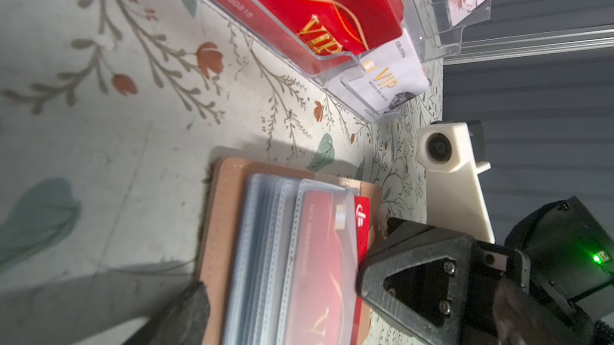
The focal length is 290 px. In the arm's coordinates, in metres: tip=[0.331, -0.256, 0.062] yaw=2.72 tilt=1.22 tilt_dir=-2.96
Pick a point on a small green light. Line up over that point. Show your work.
Small green light: pixel (596, 258)
Spot straight below the gripper: (263, 283)
Offset right in the picture ~ 0.171 m
Offset up in the picture ~ -0.023 m (measured parallel to the ground, though from here the point appears above the landing spot)
Picture right, in the arm's axes = (cos(yaw), sin(yaw)) = (cos(2.72), sin(2.72)) = (-0.912, 0.409)
Picture up, in the arm's axes = (-sin(yaw), cos(yaw)) = (-0.409, -0.912)
Move = offset right * picture right + offset up * picture up = 0.171 * (-0.912, 0.409) + (-0.023) * (-0.409, -0.912) = (-0.147, 0.091) m
New position = tip + move = (0.331, -0.256) + (-0.147, 0.091) = (0.184, -0.165) m
Distance to move = sqrt((-0.147)**2 + 0.091**2) = 0.173 m
Lined up to begin with (within 0.02 m)? 0.173 >= 0.02, so no
